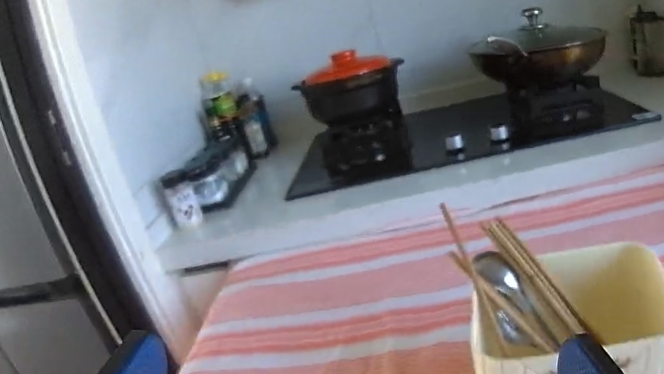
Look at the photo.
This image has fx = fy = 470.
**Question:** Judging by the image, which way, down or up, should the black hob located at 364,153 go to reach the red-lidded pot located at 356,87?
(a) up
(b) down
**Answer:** (a)

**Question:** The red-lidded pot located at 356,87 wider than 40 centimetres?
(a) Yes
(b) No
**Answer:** (b)

